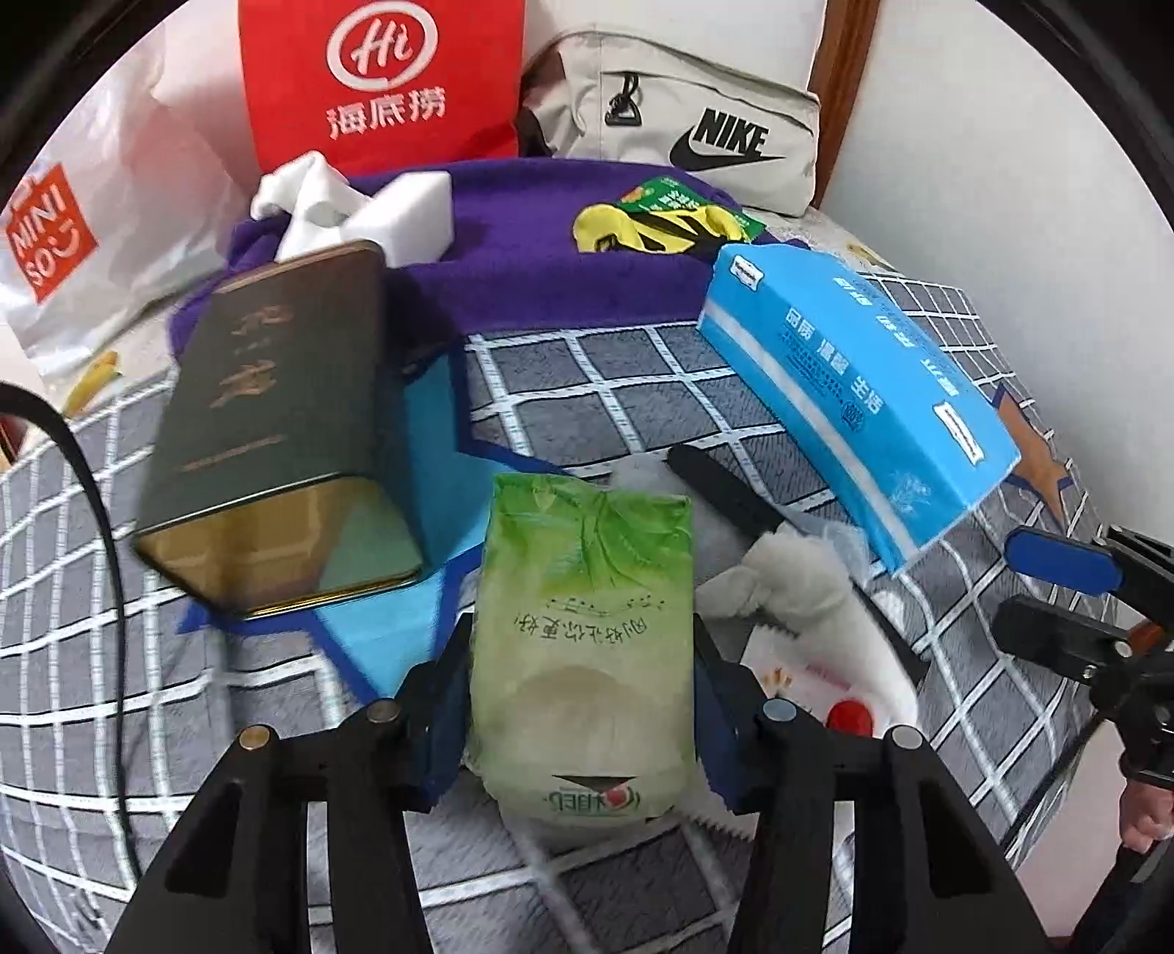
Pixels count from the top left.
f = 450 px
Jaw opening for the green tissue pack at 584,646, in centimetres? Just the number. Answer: 4.8
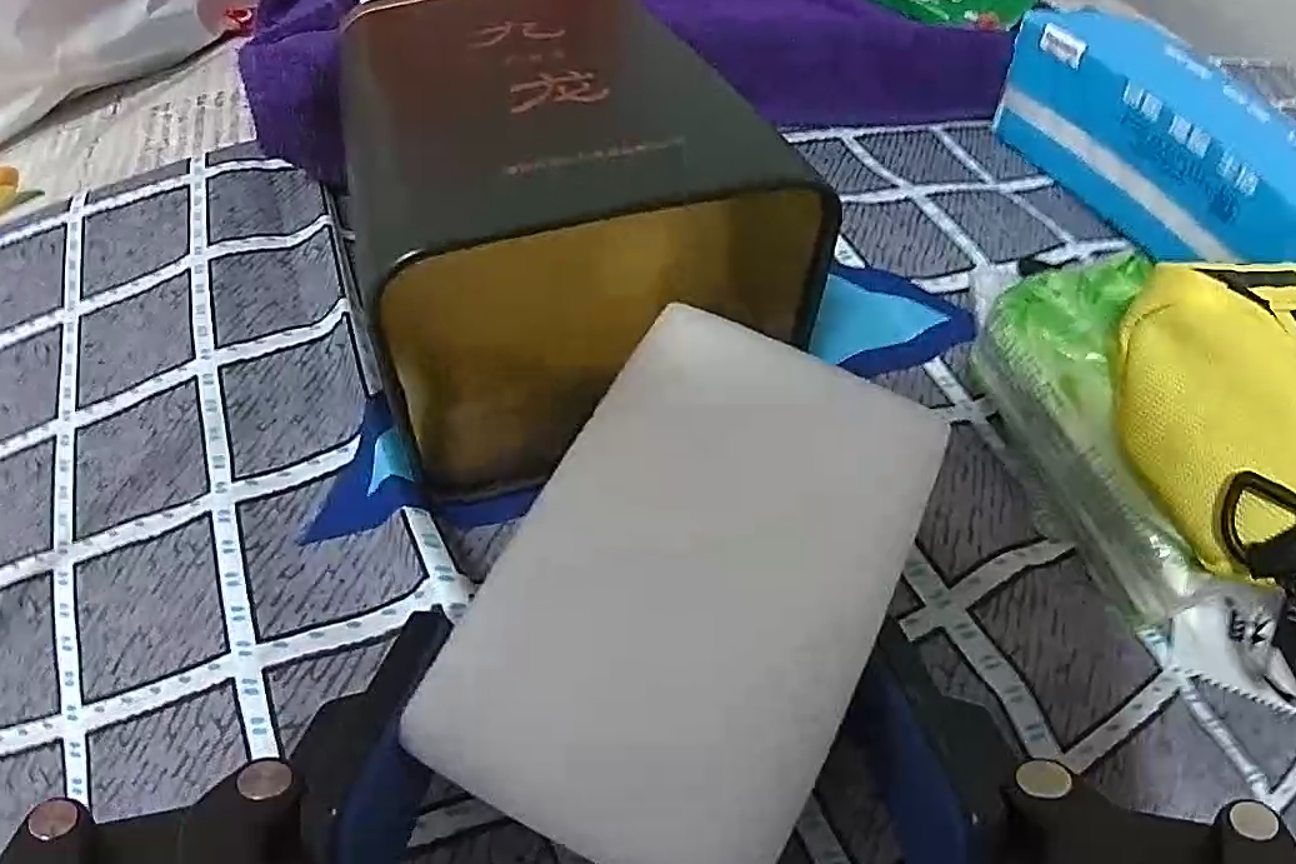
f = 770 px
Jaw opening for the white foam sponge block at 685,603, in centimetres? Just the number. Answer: 4.9
